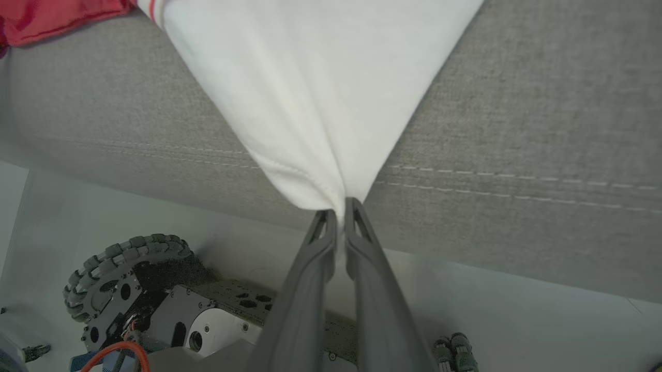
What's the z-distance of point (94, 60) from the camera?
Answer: Relative to the camera, point (94, 60) sits at a depth of 15.7 centimeters.
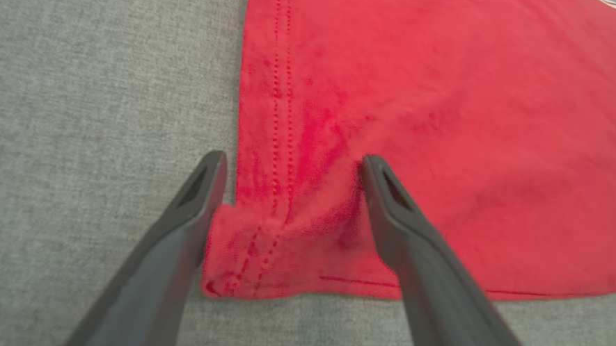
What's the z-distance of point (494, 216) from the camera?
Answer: Relative to the camera, point (494, 216) sits at a depth of 14.3 centimeters.
